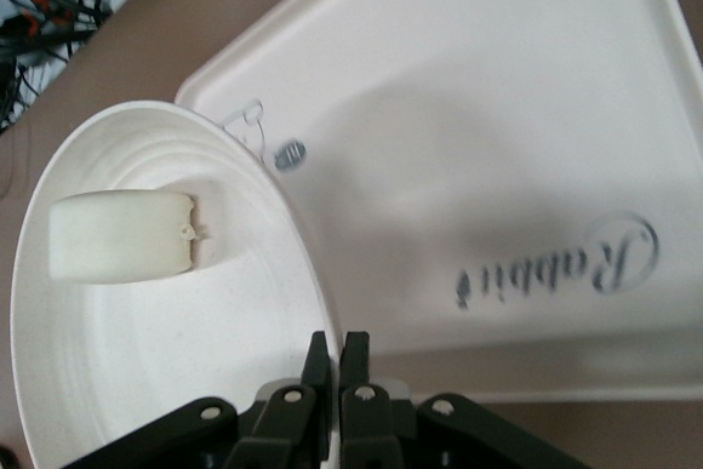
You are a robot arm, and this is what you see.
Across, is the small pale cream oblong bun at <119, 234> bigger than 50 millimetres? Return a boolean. false
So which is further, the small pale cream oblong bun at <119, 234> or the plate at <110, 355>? the plate
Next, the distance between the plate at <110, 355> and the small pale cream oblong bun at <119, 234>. around 9 centimetres
